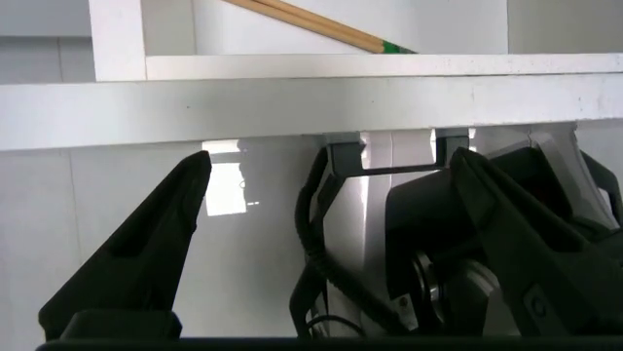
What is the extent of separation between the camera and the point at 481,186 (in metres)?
0.107

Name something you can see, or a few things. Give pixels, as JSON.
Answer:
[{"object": "chopsticks", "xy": [311, 22]}]
